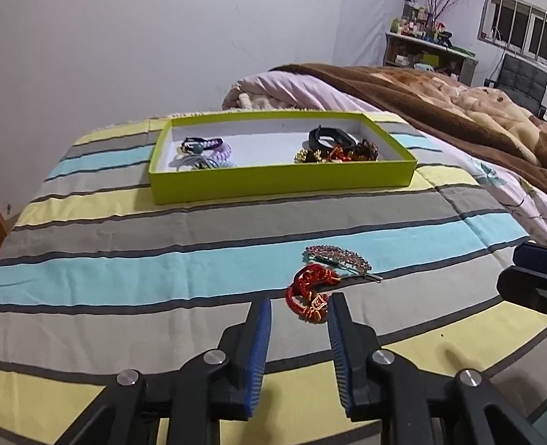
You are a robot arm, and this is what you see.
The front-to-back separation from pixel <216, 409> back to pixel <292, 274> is 14.4cm.
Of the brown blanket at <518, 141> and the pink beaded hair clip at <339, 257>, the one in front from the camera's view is the pink beaded hair clip.
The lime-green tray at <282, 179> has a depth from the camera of 27.2cm.
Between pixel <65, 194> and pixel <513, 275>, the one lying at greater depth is pixel <65, 194>.
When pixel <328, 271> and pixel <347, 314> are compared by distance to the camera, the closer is pixel <347, 314>.
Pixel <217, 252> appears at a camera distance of 22.3cm.
